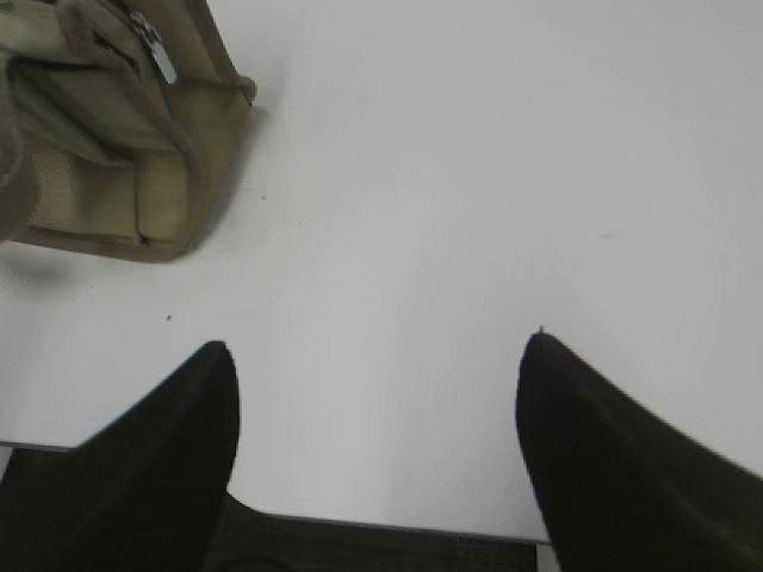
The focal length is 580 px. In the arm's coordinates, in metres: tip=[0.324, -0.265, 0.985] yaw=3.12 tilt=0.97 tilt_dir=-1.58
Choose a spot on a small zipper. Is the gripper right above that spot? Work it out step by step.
Small zipper: at (153, 47)
Going straight down, the gripper lands at: (378, 531)
Offset right in the image ≈ -0.116 m
Offset up in the image ≈ 0.218 m
Image right, in the arm's axes = (cos(yaw), sin(yaw)) = (cos(3.12), sin(3.12)) = (-1.000, 0.022)
Image up, in the arm's axes = (-sin(yaw), cos(yaw)) = (-0.022, -1.000)
Move = offset right × image right + offset up × image up = -0.116 × (-1.000, 0.022) + 0.218 × (-0.022, -1.000) = (0.111, -0.221) m
New position = tip + move = (0.324, -0.265) + (0.111, -0.221) = (0.435, -0.486) m
Distance to move = √(0.111² + (-0.221)²) = 0.247 m
Lined up (within 0.02 m)? 0.247 ≥ 0.02, so no
